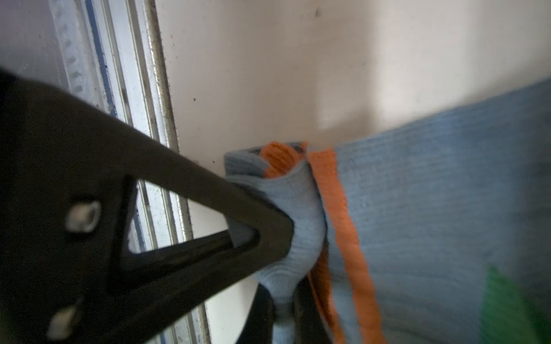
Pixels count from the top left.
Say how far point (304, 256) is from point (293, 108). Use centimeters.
approx. 6.0 cm
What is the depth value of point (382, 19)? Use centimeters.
approx. 6.6 cm
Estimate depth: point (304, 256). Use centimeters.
approx. 7.7 cm
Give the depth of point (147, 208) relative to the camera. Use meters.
approx. 0.162 m
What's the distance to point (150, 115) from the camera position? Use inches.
approx. 5.3 in
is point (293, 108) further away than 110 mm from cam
no
